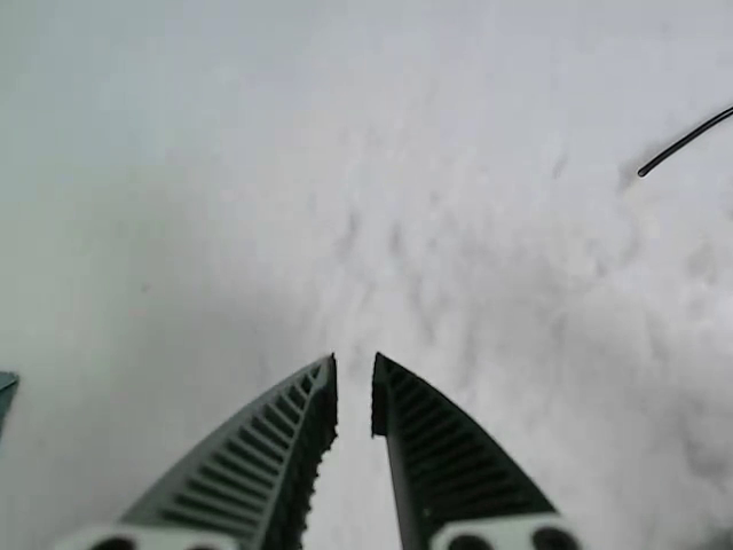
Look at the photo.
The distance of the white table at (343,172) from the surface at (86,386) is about 14 cm.
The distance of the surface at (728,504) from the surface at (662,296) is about 7 cm.
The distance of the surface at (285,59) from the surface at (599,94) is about 15 cm.
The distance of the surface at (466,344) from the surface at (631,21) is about 17 cm.
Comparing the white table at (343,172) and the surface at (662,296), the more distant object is the white table at (343,172).
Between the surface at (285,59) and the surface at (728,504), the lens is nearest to the surface at (728,504).
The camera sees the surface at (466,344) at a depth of 20 cm.
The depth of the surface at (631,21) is 24 cm.
